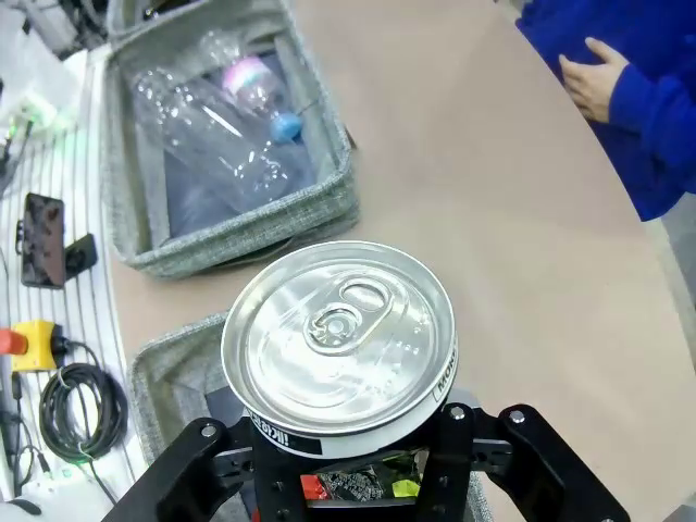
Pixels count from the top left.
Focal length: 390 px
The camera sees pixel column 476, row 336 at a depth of 36.5 cm.
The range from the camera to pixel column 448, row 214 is 41.8 cm.
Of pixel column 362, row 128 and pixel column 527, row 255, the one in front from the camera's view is pixel column 527, row 255.
